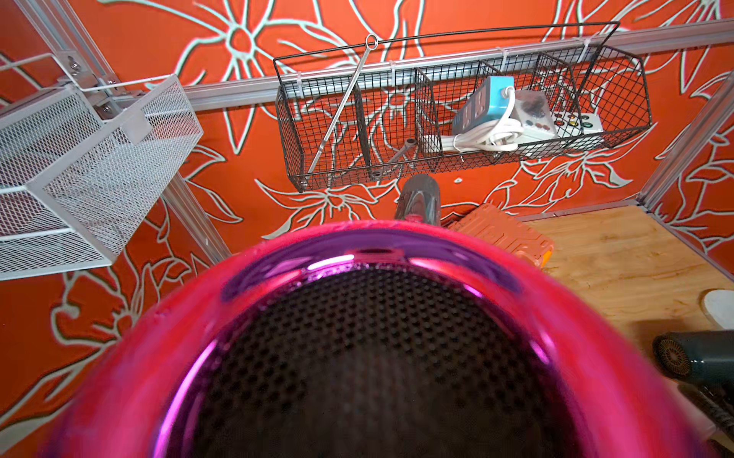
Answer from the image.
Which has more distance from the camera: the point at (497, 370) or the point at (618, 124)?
the point at (618, 124)
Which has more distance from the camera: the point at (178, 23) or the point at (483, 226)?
the point at (483, 226)
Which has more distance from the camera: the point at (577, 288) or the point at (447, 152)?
the point at (577, 288)
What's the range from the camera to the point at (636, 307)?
approximately 0.516 m
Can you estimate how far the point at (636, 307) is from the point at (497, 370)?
approximately 0.686 m
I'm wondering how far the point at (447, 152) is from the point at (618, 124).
approximately 0.445 m
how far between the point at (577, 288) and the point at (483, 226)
approximately 0.225 m
